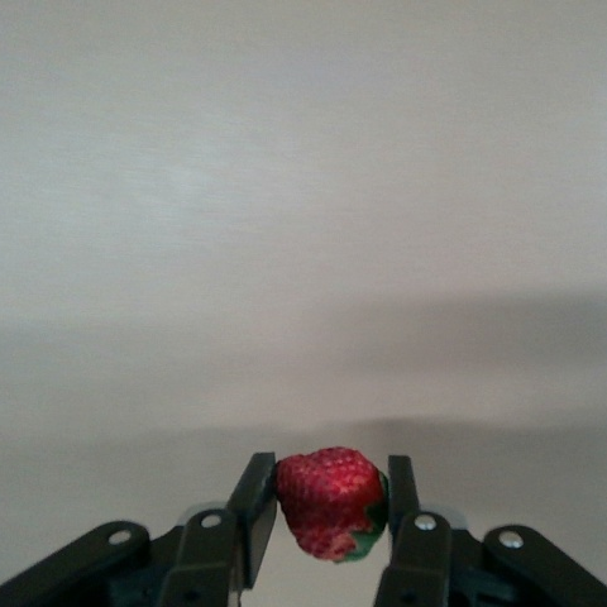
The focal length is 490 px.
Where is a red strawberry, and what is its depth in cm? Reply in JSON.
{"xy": [330, 490], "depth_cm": 13.5}
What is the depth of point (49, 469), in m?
0.227
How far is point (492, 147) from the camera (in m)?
0.201
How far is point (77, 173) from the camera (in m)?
0.209
